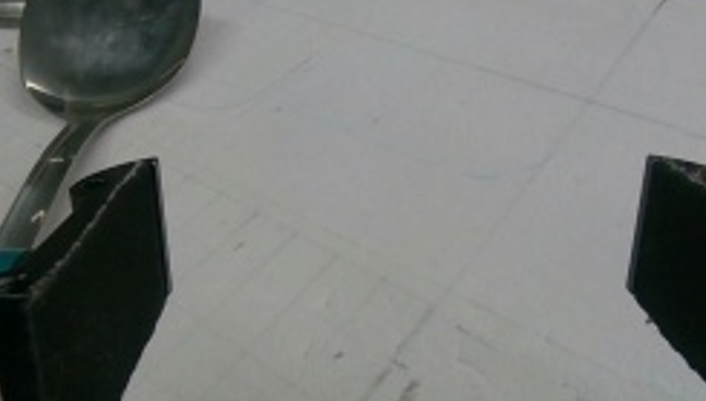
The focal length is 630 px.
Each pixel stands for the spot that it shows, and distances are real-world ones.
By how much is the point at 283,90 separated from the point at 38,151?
11.5 cm

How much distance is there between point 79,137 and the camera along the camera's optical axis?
27.4 cm

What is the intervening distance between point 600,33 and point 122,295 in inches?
11.58

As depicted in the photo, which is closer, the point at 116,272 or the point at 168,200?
the point at 116,272

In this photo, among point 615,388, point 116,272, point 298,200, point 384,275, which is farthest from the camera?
point 298,200

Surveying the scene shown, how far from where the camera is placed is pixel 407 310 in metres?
0.20

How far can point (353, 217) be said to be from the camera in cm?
23.4

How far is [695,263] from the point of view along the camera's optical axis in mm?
85

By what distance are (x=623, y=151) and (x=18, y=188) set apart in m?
0.25

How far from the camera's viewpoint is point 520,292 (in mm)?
203

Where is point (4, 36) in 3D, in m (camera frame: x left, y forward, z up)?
(0.210, 0.363, 0.099)

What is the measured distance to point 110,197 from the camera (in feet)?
0.27

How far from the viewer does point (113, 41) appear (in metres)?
0.30

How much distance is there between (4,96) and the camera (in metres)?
0.31

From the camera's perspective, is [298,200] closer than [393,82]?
Yes

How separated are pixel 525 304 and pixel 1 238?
7.47 inches

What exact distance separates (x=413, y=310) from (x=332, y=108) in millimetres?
117

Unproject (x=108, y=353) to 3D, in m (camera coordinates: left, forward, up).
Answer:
(0.031, 0.080, -0.020)

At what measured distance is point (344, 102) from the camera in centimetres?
28.8

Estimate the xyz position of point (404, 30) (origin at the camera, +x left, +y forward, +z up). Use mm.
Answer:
(-27, 332, 91)

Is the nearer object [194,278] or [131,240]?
[131,240]

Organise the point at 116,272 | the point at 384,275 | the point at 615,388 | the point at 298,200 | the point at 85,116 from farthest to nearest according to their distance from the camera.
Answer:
1. the point at 85,116
2. the point at 298,200
3. the point at 384,275
4. the point at 615,388
5. the point at 116,272

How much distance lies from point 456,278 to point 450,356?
0.03 metres
